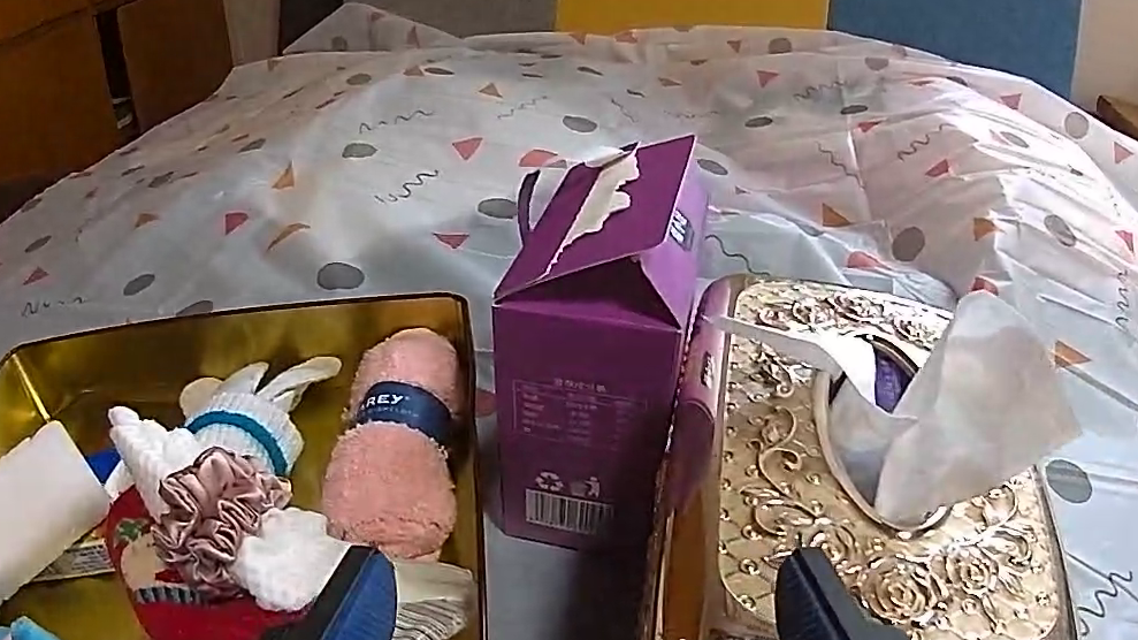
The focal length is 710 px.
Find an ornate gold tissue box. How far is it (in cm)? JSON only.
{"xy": [865, 518], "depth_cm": 16.8}
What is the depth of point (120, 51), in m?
1.05
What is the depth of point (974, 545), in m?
0.16
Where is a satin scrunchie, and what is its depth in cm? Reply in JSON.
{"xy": [215, 512], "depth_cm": 19.5}
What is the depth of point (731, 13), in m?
0.86
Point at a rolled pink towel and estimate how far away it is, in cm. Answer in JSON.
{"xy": [399, 455], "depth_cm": 26.4}
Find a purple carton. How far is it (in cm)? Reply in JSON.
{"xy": [595, 368], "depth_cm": 22.2}
